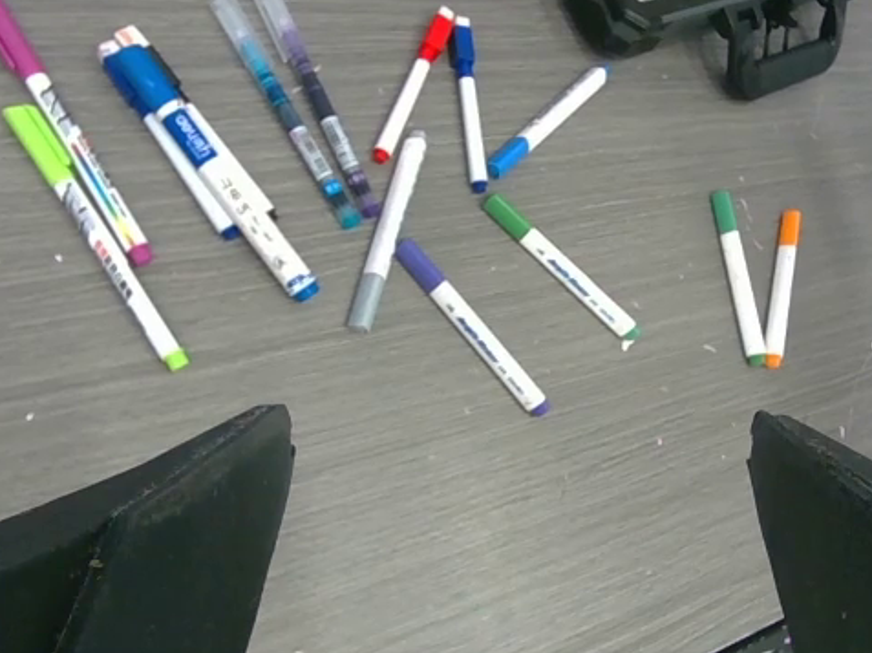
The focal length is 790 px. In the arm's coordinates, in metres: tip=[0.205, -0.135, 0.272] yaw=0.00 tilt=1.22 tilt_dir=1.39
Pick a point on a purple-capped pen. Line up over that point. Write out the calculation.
Purple-capped pen: pixel (415, 262)
Going straight down, the gripper lands at: (272, 517)
Gap right in the picture ≈ 0.061 m
Gap up in the picture ≈ 0.136 m
Picture right, in the arm's axes = (cos(yaw), sin(yaw)) = (cos(0.00), sin(0.00)) = (1.000, 0.000)
Picture up, in the arm's axes = (-sin(yaw), cos(yaw)) = (0.000, 1.000)
Move = gap right * picture right + gap up * picture up = 0.061 * (1.000, 0.000) + 0.136 * (0.000, 1.000) = (0.061, 0.136) m
Goal = tip + move = (0.205, -0.135) + (0.061, 0.136) = (0.266, 0.001) m
Distance to move = sqrt(0.061^2 + 0.136^2) = 0.149 m
Lined up to begin with (within 0.02 m)? 0.149 >= 0.02, so no
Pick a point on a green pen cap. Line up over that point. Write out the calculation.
Green pen cap: pixel (28, 125)
Going straight down, the gripper lands at: (272, 517)
Gap right in the picture ≈ -0.128 m
Gap up in the picture ≈ 0.168 m
Picture right, in the arm's axes = (cos(yaw), sin(yaw)) = (cos(0.00), sin(0.00)) = (1.000, 0.000)
Picture up, in the arm's axes = (-sin(yaw), cos(yaw)) = (0.000, 1.000)
Move = gap right * picture right + gap up * picture up = -0.128 * (1.000, 0.000) + 0.168 * (0.000, 1.000) = (-0.128, 0.168) m
Goal = tip + move = (0.205, -0.135) + (-0.128, 0.168) = (0.077, 0.033) m
Distance to move = sqrt((-0.128)^2 + 0.168^2) = 0.211 m
Lined up to begin with (within 0.02 m)? 0.211 >= 0.02, so no
